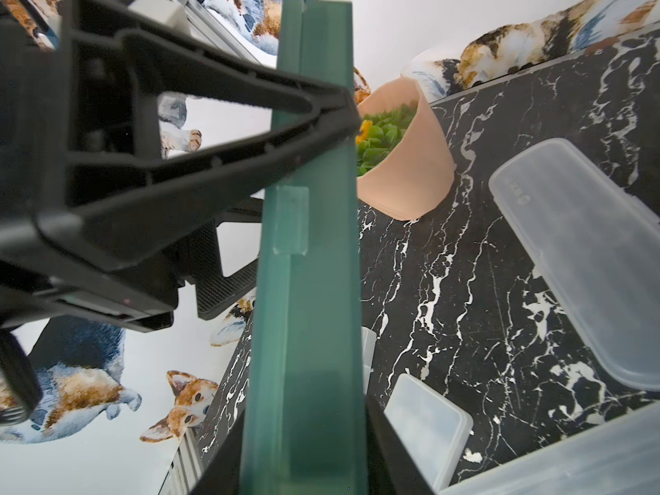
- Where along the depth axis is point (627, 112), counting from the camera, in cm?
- About 27.6 cm
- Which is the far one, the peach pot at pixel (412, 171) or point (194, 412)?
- Point (194, 412)
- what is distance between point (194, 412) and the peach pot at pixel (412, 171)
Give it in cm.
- About 65.5 cm
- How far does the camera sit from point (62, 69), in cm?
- About 6.4 cm
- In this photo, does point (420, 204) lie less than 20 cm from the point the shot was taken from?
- No
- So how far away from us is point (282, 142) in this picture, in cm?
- About 8.0 cm
